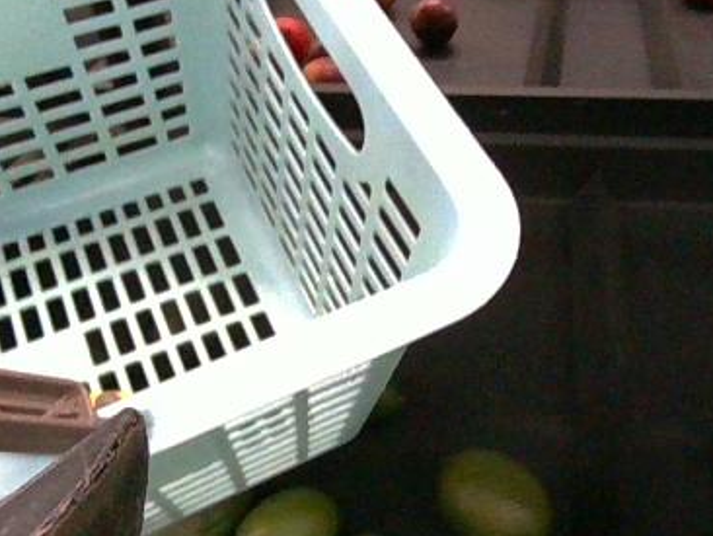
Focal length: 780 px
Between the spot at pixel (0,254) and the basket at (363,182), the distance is 10.0 inches.
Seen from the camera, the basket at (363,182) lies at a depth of 11.6 inches.
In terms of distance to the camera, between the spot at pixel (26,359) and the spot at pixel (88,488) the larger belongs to the spot at pixel (26,359).
